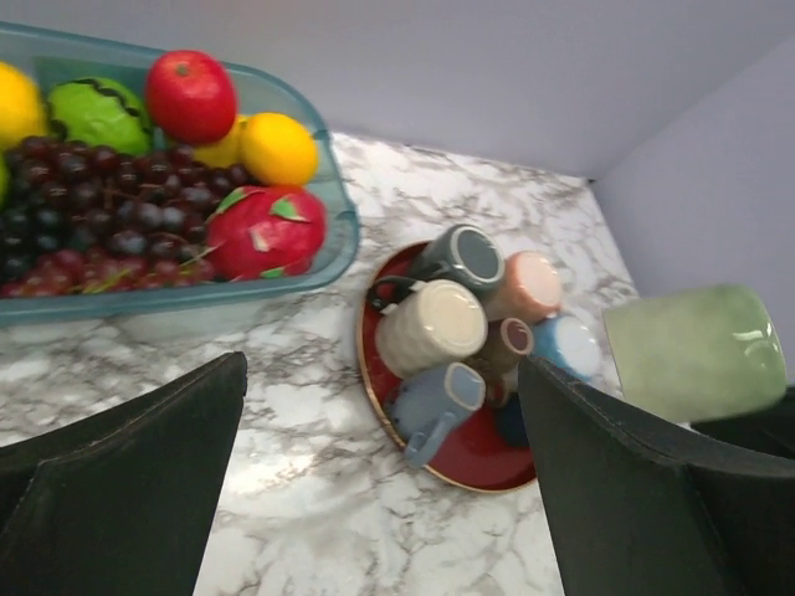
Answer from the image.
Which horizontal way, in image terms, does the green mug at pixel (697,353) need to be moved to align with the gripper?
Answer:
Left
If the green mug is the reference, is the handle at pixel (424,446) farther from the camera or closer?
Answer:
Farther
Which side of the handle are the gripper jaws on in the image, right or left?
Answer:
Left
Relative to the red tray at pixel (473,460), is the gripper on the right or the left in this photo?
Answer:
Left
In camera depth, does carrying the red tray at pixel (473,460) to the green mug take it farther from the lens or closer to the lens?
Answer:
Closer
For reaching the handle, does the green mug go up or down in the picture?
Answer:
Down
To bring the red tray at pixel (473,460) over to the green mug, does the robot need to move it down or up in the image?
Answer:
Up
